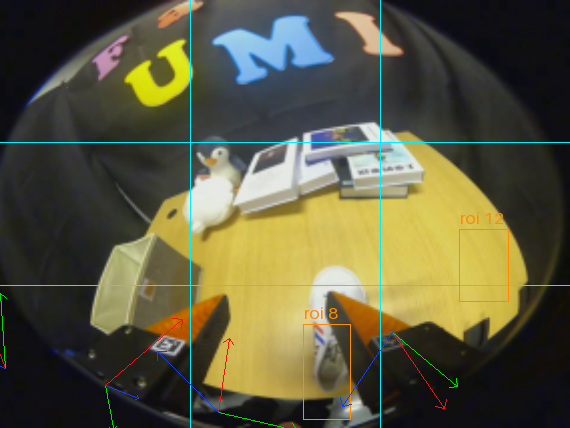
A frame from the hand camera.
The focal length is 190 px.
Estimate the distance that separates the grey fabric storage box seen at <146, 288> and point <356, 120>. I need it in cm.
Roughly 80.0 cm in a straight line.

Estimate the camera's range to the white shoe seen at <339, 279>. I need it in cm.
It's 25.9 cm away.

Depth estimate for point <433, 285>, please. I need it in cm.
Estimated at 23.4 cm.

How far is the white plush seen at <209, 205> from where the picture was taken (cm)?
About 47.8 cm from the camera.

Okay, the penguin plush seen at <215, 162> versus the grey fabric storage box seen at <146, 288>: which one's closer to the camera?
the grey fabric storage box

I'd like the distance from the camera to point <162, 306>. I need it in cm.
Maybe 26.6 cm.

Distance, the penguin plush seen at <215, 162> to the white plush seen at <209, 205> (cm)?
Estimated: 15.3 cm.

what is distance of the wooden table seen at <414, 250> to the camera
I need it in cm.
I'd say 29.6 cm.

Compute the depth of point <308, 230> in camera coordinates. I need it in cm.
41.6 cm.

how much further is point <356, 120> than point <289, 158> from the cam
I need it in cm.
Something like 9.5 cm.

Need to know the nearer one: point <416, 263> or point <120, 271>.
Point <416, 263> is in front.

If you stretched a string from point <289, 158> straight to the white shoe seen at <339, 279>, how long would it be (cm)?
I'd say 36.7 cm.

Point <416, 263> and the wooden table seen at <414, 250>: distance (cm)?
Close to 3.2 cm.

